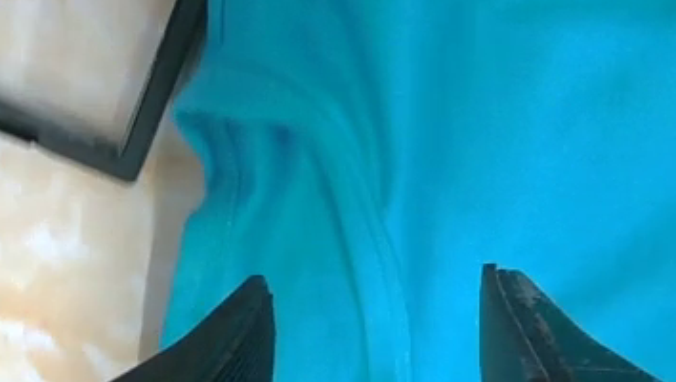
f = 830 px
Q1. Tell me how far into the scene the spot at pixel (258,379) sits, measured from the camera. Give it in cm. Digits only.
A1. 13.0

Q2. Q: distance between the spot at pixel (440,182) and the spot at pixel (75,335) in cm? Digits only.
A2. 12.1

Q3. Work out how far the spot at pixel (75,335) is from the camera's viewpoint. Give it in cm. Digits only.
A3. 25.7

